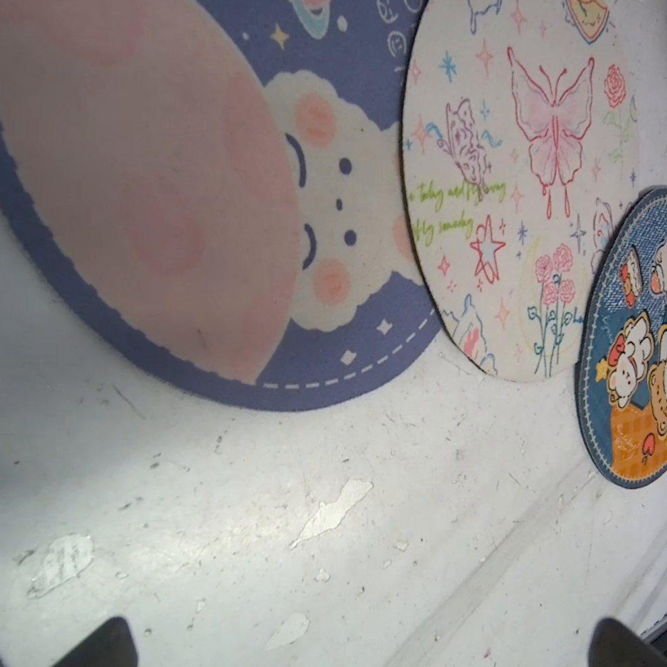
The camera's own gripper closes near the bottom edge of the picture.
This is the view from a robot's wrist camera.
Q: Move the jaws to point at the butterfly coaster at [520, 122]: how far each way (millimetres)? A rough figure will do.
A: right: 67 millimetres and up: 96 millimetres
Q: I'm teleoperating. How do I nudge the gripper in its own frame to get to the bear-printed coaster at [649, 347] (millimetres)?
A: right: 180 millimetres, down: 22 millimetres and forward: 209 millimetres
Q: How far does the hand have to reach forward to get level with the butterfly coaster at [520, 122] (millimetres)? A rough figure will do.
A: 170 millimetres
